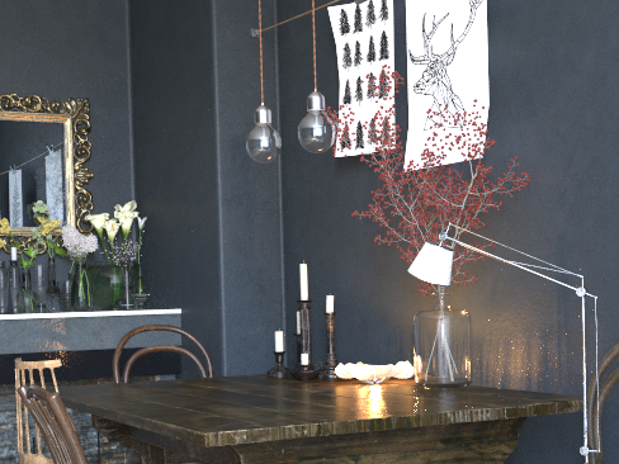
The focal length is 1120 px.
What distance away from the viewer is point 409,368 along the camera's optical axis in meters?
3.62

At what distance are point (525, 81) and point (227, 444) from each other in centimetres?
159

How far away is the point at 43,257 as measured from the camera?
556 cm

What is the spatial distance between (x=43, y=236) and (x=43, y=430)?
2.78 m

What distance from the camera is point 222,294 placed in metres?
4.79

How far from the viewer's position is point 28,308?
17.7 feet

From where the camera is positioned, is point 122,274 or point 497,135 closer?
point 497,135

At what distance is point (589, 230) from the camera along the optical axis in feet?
10.4

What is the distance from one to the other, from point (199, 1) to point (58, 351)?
1651mm

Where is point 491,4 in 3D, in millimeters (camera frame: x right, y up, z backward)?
(572, 711, -3593)

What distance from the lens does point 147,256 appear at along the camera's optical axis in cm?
563

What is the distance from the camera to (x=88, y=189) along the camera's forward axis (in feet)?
18.6

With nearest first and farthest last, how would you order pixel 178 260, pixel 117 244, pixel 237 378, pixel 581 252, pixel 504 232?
pixel 581 252
pixel 504 232
pixel 237 378
pixel 178 260
pixel 117 244

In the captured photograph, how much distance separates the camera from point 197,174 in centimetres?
502

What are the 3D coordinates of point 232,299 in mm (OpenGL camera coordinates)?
(-328, -292, -4808)

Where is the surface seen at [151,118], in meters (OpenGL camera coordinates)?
(-0.77, 0.55, -5.56)

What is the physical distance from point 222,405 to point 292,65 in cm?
217

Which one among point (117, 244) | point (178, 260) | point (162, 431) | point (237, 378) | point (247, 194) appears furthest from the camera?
point (117, 244)

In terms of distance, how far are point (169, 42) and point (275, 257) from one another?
1.18m

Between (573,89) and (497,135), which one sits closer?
(573,89)

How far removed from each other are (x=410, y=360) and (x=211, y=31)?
5.75 feet

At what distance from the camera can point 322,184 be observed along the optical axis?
15.1 feet

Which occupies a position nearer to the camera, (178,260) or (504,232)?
(504,232)
